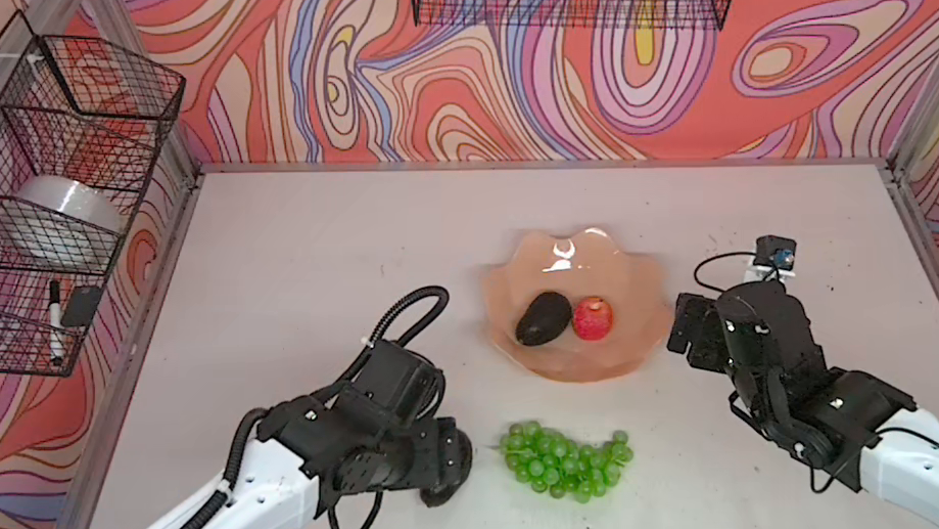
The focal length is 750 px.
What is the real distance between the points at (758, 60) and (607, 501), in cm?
68.8
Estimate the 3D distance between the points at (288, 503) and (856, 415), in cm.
42.8
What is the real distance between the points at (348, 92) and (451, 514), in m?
0.651
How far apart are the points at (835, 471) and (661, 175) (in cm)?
72.4
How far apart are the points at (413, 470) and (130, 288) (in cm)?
60.7
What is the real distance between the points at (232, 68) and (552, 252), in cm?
55.6
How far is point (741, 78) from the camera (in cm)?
116.8
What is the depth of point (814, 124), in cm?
124.5
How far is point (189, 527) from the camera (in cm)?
47.6
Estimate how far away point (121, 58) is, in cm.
84.2
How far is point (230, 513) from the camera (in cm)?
50.1
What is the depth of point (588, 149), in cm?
126.8
